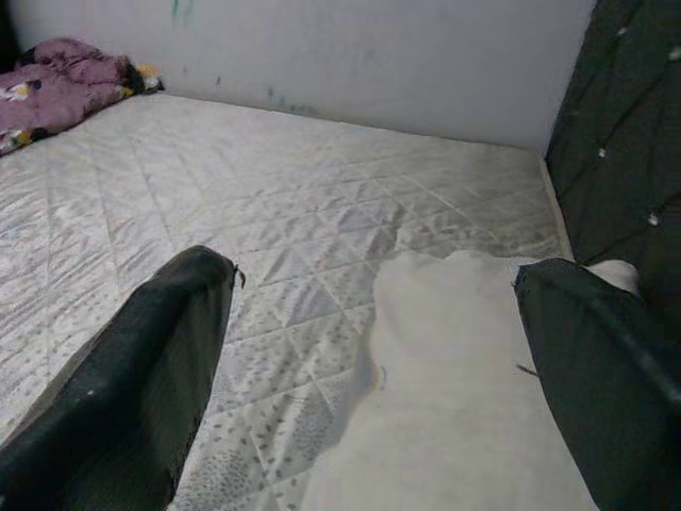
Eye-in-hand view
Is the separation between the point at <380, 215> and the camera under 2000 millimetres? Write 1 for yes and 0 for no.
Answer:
1
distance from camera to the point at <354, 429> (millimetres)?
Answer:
369 millimetres
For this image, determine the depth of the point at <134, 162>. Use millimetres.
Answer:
1031 millimetres
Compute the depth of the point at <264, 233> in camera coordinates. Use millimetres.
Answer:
811 millimetres
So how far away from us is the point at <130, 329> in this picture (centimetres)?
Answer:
6.3 centimetres
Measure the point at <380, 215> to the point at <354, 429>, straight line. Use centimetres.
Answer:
57.4 centimetres
